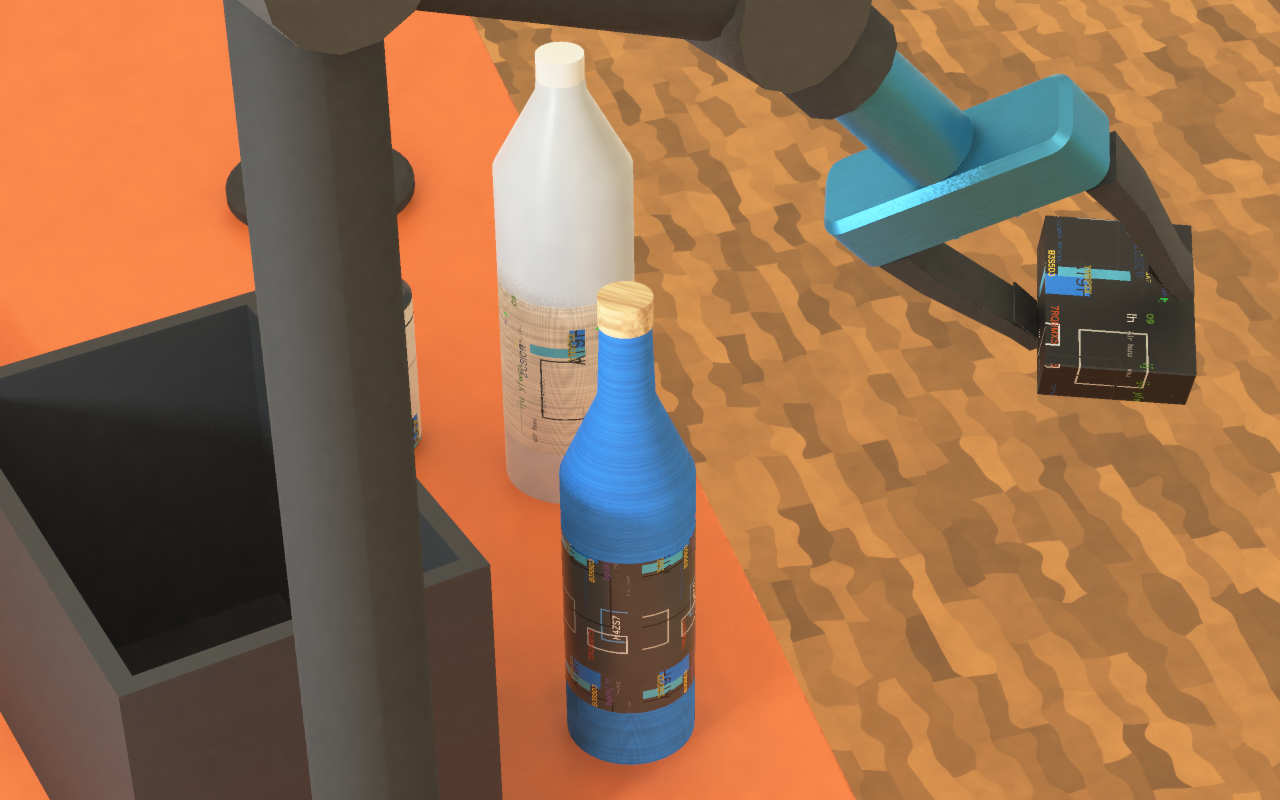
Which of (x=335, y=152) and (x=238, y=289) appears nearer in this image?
(x=335, y=152)

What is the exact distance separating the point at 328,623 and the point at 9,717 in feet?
1.837

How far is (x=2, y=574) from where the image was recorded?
1.440m

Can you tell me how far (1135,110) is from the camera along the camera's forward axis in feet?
13.513

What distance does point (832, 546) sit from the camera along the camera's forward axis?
3.231 m

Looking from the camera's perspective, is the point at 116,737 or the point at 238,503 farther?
the point at 238,503

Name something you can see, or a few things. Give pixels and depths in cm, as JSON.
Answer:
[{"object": "bottle", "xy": [556, 262], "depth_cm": 163.9}]

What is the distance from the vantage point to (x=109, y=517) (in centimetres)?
157.3

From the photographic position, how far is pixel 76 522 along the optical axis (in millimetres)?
1562

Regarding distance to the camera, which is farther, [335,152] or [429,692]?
[429,692]

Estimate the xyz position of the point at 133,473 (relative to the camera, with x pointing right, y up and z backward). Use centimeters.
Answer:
(-30.0, -4.4, -156.6)

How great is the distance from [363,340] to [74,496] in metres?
0.611

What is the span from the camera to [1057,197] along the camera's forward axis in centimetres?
120.4

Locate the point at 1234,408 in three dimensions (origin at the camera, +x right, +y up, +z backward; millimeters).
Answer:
(779, -11, -3462)

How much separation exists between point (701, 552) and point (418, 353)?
0.305 meters

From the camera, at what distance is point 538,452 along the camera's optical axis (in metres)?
1.729

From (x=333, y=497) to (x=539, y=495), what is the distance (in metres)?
0.723

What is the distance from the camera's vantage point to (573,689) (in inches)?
60.38
